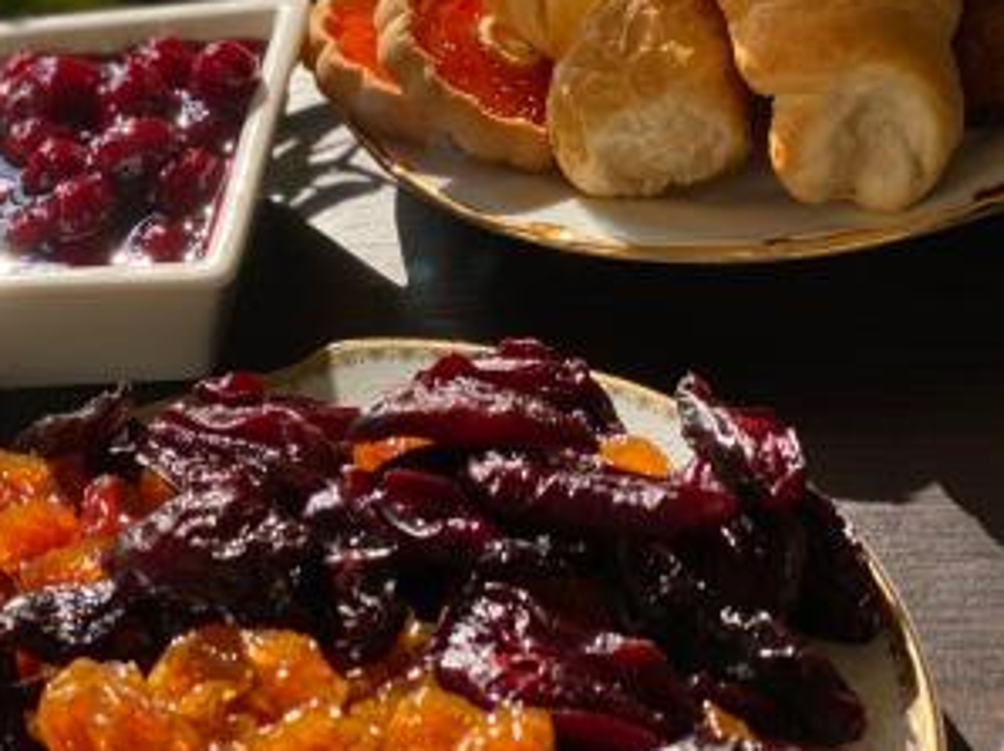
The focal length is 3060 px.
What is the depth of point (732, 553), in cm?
49.1
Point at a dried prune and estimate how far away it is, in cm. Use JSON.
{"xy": [594, 496], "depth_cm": 49.7}
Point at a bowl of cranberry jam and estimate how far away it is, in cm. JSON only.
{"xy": [65, 190], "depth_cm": 59.4}
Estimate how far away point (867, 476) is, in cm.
54.1
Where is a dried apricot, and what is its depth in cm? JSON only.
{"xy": [109, 722], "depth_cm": 48.4}
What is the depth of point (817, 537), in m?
0.496
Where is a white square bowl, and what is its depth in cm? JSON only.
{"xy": [52, 298], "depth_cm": 57.6}
